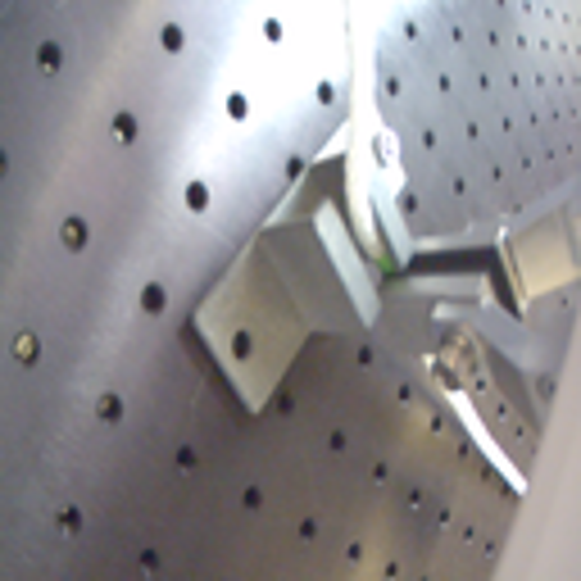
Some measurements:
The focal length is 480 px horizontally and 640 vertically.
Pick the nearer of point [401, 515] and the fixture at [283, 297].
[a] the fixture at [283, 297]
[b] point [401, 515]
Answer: [a] the fixture at [283, 297]
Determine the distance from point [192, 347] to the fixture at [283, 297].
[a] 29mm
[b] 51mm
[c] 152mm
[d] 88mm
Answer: [a] 29mm
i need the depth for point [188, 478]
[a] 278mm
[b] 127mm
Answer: [b] 127mm
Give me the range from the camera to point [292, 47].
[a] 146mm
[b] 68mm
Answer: [a] 146mm
